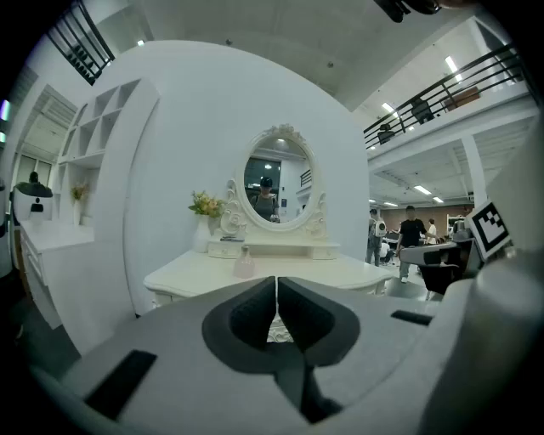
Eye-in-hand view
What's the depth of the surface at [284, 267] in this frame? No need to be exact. 55 cm
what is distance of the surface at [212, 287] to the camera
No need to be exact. 33 cm
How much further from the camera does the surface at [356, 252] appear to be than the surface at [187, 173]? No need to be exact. 23 cm
